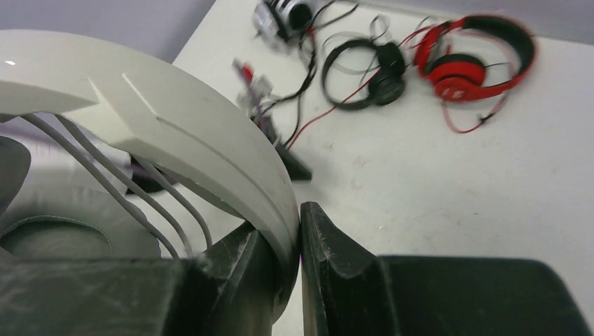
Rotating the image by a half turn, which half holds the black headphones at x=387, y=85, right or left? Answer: left
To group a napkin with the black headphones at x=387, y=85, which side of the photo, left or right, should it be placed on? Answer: right
